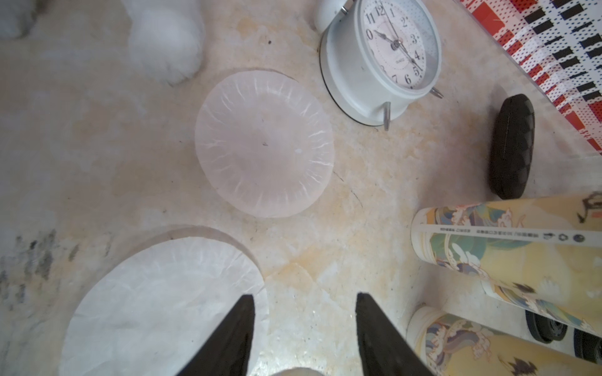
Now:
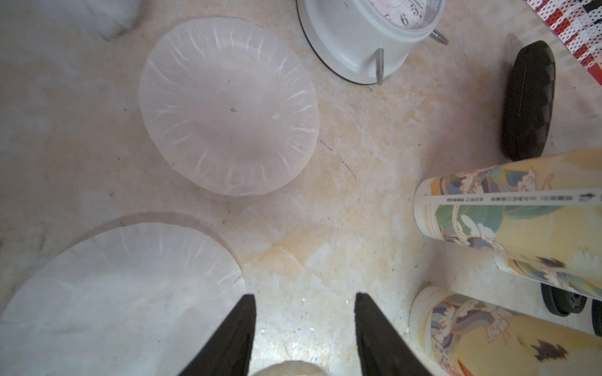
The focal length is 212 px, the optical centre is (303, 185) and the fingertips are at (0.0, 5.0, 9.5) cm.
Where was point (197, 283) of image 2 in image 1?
[227, 291]
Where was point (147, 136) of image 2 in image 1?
[197, 165]
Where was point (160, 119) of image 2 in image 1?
[209, 151]
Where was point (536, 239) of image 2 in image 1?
[512, 268]
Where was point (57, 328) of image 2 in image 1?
[115, 323]
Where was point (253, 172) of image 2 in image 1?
[279, 197]
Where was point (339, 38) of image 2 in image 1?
[354, 91]
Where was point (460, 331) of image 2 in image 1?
[450, 350]
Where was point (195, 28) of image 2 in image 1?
[240, 78]
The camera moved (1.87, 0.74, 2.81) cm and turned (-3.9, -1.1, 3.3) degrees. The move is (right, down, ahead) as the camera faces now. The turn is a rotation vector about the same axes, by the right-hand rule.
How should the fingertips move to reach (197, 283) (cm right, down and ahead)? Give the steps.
Same point in image 1: (227, 291)
Lens distortion: small
Without the rotation = (227, 291) rotated by (3.9, 1.1, -3.3) degrees = (239, 277)
Shift in x = 239 − 197 = 42 px
Pixels from centre = 239 − 303 = -64 px
Depth = (focal length × move right − pixels from centre × move ahead) / shift = (212 × 1.87 − (-64) × 2.81) / 42 = (396.44 − (-179.84)) / 42 = 576.28 / 42 = 13.7 cm
Right of the camera ≈ -6.9 cm
Down from the camera ≈ 5.9 cm
Offset = (right, down, depth) − fingertips = (-6.9, 5.9, 13.7) − (0.0, 5.0, 9.5) = (-6.9, 0.9, 4.2) cm
If I closed now, would that point be between the fingertips? no
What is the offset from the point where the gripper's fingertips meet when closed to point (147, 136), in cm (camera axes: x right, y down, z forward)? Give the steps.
Same point in image 1: (197, 165)
Lens distortion: small
Without the rotation = (197, 165) rotated by (3.9, 1.1, -3.3) degrees = (200, 157)
Shift in x = 200 − 147 = 53 px
Pixels from centre = 200 − 303 = -103 px
Depth = (focal length × move right − pixels from centre × move ahead) / shift = (212 × 1.87 − (-103) × 2.81) / 53 = (396.44 − (-289.43)) / 53 = 685.87 / 53 = 12.9 cm
Right of the camera ≈ -9.6 cm
Down from the camera ≈ -2.8 cm
Offset = (right, down, depth) − fingertips = (-9.6, -2.8, 12.9) − (0.0, 5.0, 9.5) = (-9.6, -7.8, 3.4) cm
If I closed now, would that point be between the fingertips? no
